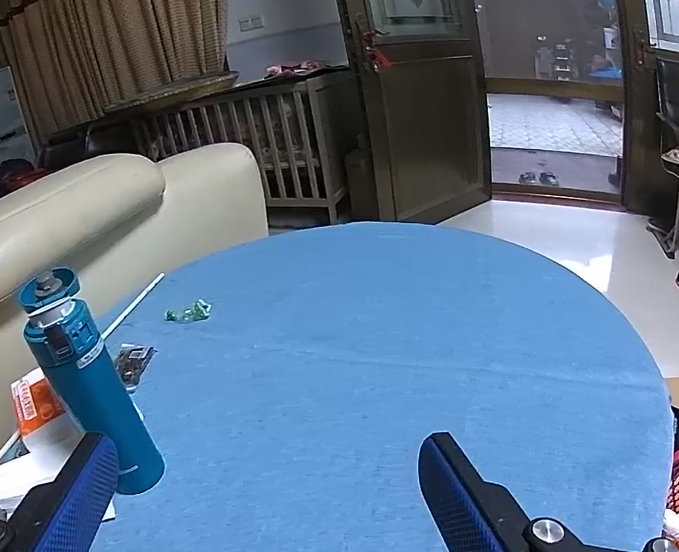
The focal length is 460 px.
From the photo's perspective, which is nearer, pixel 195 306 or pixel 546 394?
pixel 546 394

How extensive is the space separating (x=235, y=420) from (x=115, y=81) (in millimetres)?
3438

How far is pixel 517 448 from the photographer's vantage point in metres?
0.399

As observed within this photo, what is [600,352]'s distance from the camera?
0.502 m

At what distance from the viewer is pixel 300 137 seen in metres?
2.197

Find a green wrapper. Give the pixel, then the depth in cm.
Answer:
(189, 313), 67.9 cm

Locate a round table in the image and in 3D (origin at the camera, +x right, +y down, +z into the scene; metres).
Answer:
[340,371], at (0.002, 0.113, 0.534)

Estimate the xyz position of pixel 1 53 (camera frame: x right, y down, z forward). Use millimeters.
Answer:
(-3072, -2267, 3084)

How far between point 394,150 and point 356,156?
0.994 ft

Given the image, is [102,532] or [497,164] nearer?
[102,532]

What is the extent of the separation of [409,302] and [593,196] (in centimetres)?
247.2

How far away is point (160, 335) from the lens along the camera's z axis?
64.6 centimetres

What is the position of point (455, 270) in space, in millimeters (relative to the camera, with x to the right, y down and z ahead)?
(188, -11, 721)

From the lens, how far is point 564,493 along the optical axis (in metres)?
0.343

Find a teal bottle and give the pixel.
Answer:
(88, 379)

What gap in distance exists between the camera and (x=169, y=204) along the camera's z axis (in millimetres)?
885

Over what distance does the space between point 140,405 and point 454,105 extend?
221.2 centimetres

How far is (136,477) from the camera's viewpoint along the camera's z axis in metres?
0.377

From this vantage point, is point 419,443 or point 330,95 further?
point 330,95

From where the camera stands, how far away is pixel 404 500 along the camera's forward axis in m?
0.366
